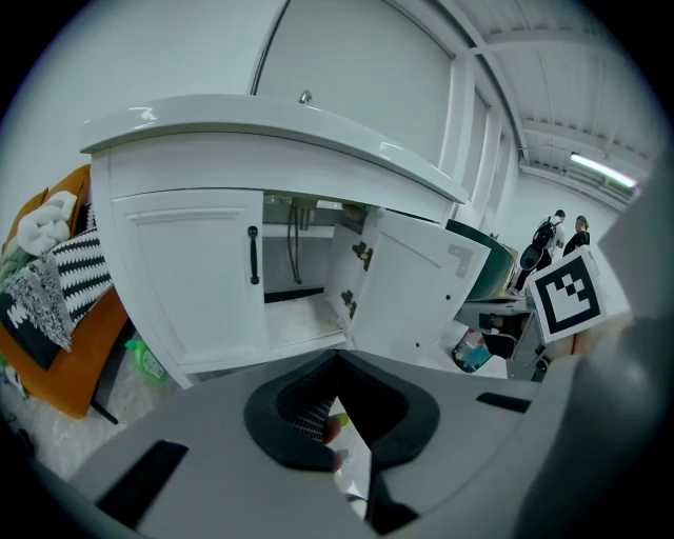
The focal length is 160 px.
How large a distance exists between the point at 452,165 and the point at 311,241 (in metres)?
1.486

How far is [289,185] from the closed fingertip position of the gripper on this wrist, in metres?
0.278

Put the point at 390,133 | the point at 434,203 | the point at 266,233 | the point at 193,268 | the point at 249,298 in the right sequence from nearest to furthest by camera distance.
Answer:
the point at 193,268 < the point at 249,298 < the point at 434,203 < the point at 266,233 < the point at 390,133

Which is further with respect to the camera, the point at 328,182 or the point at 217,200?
the point at 328,182

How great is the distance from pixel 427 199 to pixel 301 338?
2.029ft

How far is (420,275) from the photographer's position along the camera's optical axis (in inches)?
11.73

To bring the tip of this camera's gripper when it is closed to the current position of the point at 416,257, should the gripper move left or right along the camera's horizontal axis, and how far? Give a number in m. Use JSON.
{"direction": "right", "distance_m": 0.157}

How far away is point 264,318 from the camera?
0.379m

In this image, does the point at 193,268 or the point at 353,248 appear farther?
the point at 353,248

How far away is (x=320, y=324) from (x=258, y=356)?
0.248 meters

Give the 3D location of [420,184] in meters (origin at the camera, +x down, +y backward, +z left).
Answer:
(-0.256, -0.401, -0.248)

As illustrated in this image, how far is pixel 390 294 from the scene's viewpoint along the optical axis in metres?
0.374

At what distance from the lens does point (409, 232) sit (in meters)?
0.315

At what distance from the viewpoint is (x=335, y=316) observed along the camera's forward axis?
64.5 centimetres

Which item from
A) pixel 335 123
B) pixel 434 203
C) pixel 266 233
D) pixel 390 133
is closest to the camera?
pixel 335 123

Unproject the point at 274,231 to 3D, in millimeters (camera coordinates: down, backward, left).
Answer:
(-193, -718, 294)

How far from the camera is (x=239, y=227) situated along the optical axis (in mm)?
262

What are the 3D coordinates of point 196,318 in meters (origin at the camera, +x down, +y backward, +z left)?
(0.109, -0.290, 0.323)

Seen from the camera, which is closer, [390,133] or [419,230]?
[419,230]

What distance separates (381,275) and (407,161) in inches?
11.03

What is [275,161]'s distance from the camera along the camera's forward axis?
23.3 centimetres

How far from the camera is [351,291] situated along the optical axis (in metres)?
0.530

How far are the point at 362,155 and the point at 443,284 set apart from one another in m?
0.295

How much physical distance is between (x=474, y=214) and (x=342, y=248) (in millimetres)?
2387

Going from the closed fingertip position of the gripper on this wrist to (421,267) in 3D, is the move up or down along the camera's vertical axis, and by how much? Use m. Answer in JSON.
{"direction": "up", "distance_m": 0.061}

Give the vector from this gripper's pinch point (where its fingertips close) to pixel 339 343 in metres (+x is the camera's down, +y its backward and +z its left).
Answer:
(0.227, -0.474, -0.006)

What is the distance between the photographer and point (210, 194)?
21.0cm
